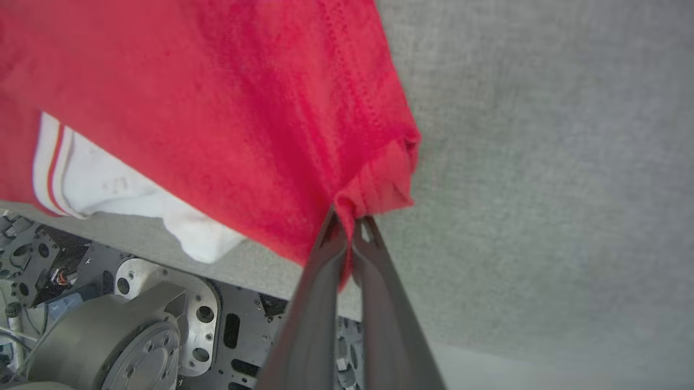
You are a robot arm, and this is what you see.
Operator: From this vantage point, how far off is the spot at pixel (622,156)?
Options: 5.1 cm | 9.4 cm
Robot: 9.4 cm
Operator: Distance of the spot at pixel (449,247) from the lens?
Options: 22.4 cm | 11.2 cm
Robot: 11.2 cm
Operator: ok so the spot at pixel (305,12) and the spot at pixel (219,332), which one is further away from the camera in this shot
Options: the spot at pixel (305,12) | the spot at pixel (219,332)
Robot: the spot at pixel (219,332)
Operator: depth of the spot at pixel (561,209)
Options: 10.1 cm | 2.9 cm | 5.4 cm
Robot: 10.1 cm
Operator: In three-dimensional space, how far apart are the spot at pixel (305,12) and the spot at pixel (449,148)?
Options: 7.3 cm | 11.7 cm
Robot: 7.3 cm
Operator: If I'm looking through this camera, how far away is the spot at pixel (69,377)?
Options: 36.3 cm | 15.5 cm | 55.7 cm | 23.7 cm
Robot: 23.7 cm
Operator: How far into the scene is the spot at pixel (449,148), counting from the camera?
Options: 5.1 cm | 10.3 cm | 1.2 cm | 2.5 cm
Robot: 10.3 cm
